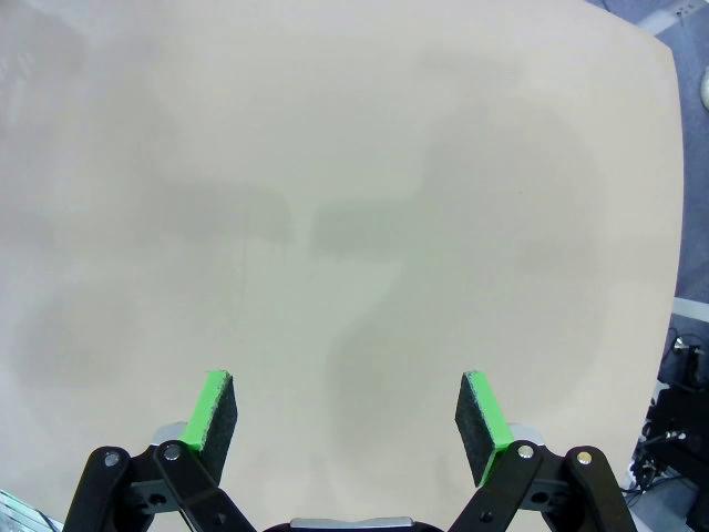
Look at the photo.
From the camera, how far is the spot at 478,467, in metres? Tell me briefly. Roughly 0.107 metres from the viewpoint.
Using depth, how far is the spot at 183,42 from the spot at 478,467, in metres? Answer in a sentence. The distance is about 0.339 metres.
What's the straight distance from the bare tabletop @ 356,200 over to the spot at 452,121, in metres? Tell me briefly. Approximately 0.094 metres.
